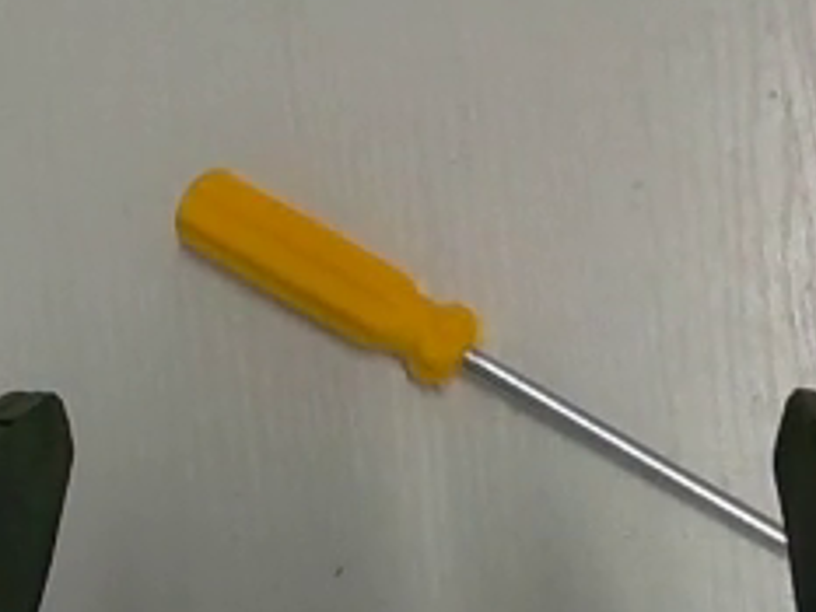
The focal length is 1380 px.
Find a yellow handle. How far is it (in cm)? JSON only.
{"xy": [278, 250], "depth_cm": 28.8}
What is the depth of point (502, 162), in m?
0.30
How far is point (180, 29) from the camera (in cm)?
31.3
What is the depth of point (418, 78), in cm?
30.5
